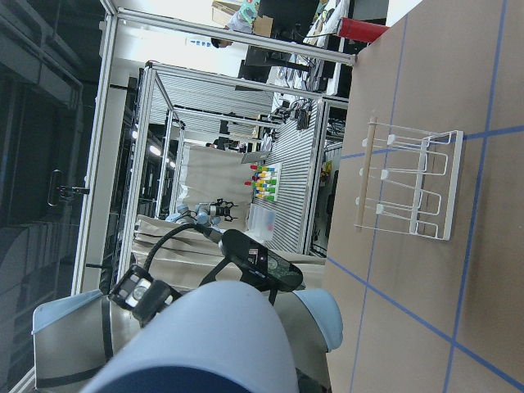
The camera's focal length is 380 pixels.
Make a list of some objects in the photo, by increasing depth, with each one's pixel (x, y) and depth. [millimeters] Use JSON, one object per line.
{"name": "white wire rack", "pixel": [428, 187], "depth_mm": 869}
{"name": "red cylinder", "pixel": [354, 29], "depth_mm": 1324}

